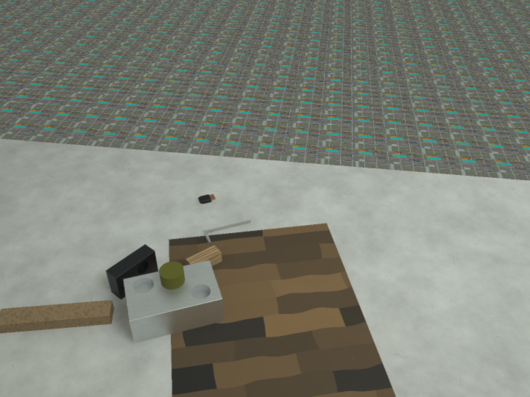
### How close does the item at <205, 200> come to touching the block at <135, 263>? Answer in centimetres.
17.3

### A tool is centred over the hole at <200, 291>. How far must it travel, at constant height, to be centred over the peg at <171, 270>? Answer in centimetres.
4.7

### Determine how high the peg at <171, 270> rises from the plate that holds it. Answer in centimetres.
2.2

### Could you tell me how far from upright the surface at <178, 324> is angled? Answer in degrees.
0

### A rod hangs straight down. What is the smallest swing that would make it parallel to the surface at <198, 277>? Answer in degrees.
90

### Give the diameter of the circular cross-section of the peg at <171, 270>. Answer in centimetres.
3.5

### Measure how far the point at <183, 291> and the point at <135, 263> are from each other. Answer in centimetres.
9.7

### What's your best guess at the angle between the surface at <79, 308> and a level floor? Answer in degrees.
0

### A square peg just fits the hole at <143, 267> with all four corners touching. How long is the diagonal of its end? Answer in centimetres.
2.1

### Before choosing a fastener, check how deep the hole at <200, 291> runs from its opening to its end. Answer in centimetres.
1.2

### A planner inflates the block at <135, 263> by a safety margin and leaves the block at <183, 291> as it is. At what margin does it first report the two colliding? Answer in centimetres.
1.1

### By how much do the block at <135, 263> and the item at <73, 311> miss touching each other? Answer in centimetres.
1.7

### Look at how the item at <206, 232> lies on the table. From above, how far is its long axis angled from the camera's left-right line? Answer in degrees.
21

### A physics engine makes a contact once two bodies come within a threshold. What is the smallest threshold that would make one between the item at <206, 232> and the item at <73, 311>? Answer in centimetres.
18.9

